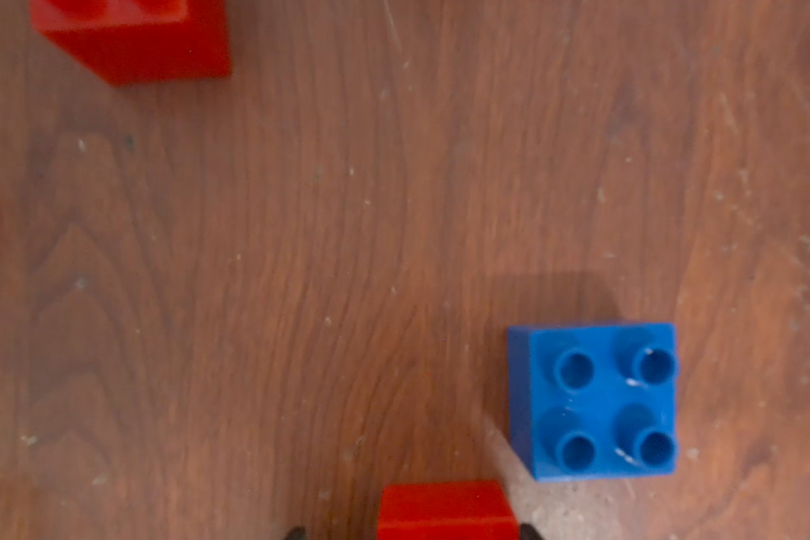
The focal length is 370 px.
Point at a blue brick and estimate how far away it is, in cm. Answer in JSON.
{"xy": [595, 399], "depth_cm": 8.1}
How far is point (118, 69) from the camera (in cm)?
8.8
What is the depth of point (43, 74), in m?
0.093
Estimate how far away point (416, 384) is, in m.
0.101
